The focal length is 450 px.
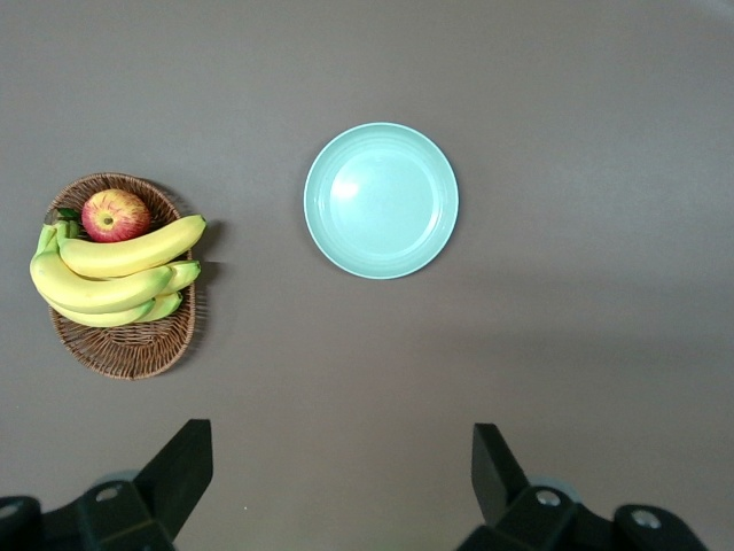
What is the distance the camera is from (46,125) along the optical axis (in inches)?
23.27

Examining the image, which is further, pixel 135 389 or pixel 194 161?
pixel 135 389

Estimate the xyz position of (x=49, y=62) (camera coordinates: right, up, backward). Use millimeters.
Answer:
(-421, 286, -579)

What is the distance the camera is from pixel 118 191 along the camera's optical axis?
1.797 feet

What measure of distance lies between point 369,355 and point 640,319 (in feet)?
1.227

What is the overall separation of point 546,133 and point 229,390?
55.8cm

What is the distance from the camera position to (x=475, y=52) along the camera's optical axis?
1.835 ft

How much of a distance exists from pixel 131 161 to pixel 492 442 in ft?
2.038

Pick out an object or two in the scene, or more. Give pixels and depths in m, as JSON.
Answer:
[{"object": "basket", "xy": [126, 344], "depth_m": 0.626}, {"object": "plate", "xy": [380, 200], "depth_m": 0.586}]

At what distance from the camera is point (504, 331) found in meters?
0.612

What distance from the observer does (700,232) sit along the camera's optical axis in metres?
0.583

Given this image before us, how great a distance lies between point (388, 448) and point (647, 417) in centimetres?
37.0

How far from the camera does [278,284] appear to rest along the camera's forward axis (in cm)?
61.3

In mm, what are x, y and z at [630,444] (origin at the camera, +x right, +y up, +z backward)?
(371, -235, -630)

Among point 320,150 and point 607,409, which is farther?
point 607,409

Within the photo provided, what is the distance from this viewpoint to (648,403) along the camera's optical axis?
62.0cm

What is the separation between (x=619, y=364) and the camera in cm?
61.3
